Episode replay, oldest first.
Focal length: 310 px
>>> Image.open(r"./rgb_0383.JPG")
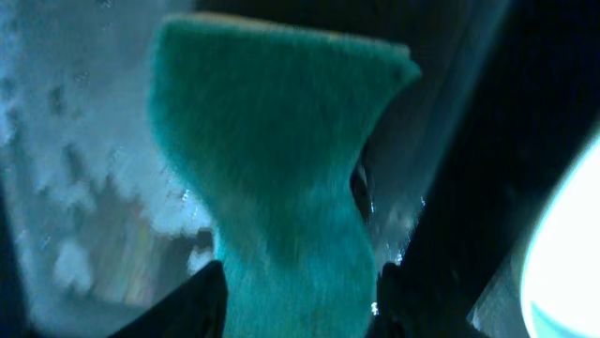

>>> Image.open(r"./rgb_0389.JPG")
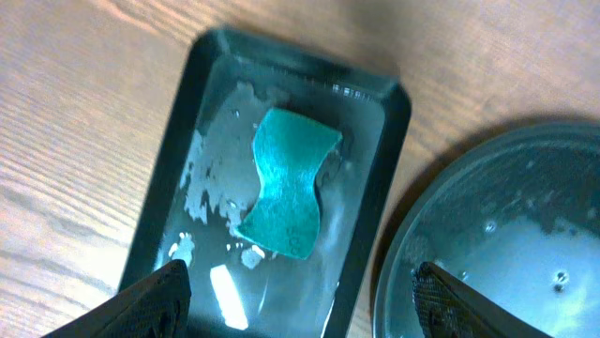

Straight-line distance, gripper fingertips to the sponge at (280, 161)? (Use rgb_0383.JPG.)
0.037 m
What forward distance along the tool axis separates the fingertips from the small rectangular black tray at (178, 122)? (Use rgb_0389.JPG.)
0.178 m
